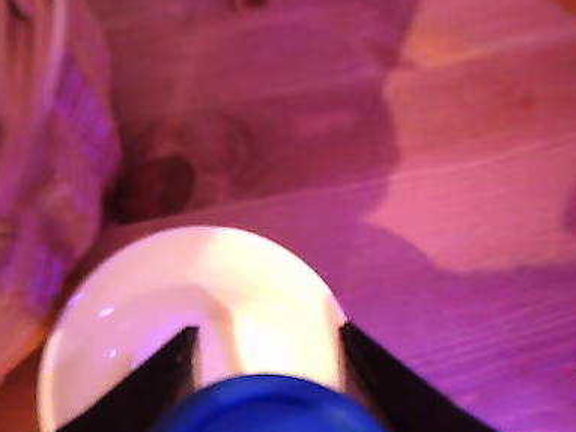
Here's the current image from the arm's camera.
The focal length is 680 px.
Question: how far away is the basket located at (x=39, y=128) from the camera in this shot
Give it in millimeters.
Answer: 152

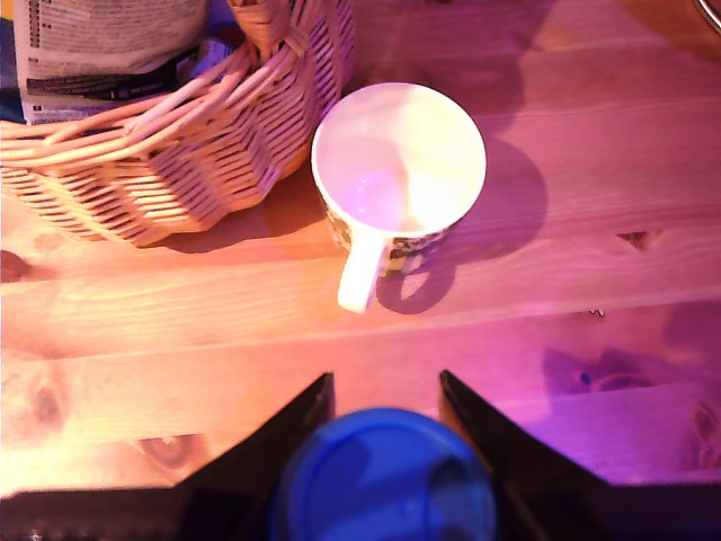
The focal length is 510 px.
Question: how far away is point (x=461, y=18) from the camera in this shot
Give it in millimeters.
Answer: 364

